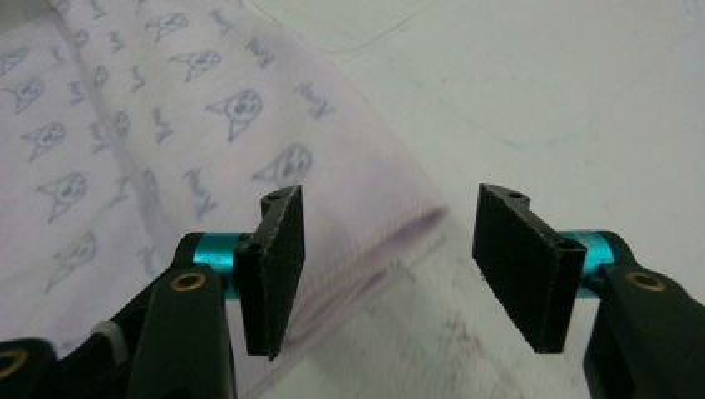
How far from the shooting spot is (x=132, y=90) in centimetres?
22.7

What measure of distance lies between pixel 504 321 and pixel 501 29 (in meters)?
0.185

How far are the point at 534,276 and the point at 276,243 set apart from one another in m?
0.056

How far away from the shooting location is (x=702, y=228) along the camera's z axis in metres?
0.154

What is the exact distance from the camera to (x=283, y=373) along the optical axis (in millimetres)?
142

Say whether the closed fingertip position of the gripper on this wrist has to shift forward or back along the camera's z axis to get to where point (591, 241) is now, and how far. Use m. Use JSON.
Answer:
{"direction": "back", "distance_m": 0.034}

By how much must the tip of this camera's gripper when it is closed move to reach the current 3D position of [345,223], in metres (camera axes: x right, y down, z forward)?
(-0.012, 0.003, 0.030)

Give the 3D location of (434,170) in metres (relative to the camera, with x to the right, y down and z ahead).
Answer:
(0.042, -0.014, 0.183)

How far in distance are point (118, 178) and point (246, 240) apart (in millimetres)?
165

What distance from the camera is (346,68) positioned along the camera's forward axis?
22.7cm

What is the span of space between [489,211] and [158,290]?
0.272 ft

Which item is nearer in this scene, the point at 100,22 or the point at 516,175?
the point at 516,175

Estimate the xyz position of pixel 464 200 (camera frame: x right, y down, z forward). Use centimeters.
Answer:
(5.4, 0.1, 17.3)

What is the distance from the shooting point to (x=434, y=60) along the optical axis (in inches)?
8.75

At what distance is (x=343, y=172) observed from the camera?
0.158 m

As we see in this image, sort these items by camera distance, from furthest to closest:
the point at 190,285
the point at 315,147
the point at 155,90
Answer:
the point at 155,90
the point at 315,147
the point at 190,285

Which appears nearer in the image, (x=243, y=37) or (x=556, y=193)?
(x=556, y=193)

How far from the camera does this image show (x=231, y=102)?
7.87 inches

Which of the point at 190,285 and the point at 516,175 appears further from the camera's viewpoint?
the point at 516,175

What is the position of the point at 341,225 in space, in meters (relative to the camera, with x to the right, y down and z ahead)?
(-0.004, 0.010, 0.142)

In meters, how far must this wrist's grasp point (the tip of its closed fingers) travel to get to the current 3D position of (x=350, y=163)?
0.054

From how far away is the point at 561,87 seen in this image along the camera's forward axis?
20.2 cm

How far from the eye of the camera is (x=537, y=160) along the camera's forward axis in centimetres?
18.0

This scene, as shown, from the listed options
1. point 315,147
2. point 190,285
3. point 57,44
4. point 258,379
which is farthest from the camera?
point 57,44

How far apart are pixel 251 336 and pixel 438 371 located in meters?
0.090

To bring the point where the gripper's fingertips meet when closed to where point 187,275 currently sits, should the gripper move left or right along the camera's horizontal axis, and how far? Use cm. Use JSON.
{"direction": "left", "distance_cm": 4.2}

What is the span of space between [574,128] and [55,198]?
286 millimetres
